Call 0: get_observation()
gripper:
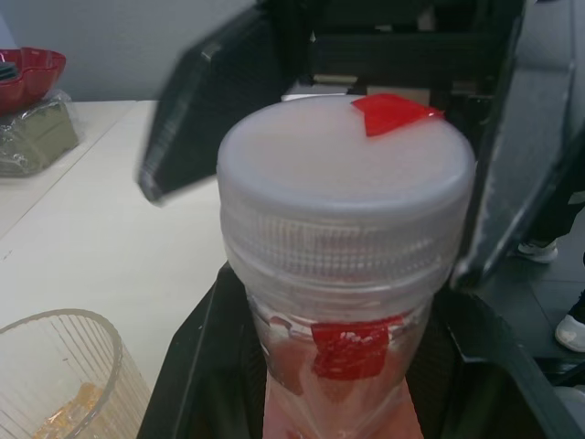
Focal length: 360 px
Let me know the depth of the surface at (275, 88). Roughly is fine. 101mm
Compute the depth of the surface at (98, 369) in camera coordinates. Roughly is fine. 166mm
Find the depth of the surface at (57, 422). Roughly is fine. 169mm
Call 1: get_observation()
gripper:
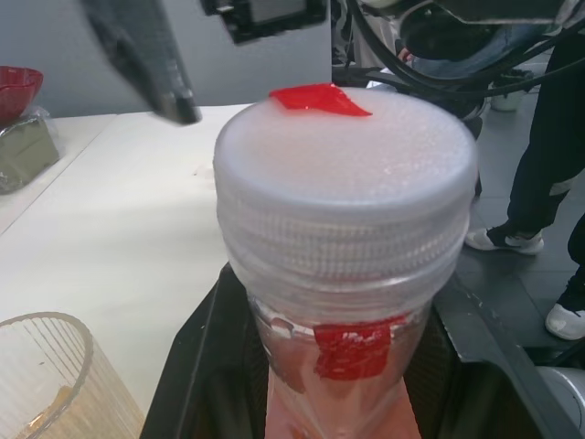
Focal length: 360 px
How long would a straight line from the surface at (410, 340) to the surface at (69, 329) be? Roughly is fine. 155mm
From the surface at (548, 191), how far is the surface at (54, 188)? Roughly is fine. 1194mm
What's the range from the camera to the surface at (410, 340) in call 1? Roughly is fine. 61mm
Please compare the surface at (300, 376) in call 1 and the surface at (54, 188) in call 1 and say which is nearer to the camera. the surface at (300, 376) in call 1
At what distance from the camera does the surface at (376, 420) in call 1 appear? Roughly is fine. 73mm
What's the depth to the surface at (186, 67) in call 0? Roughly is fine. 74mm
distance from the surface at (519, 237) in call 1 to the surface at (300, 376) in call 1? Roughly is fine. 1478mm
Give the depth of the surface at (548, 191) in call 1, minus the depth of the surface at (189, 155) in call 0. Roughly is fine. 957mm
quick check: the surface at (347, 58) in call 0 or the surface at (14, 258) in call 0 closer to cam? the surface at (347, 58) in call 0
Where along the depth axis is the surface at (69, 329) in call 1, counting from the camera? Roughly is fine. 157mm
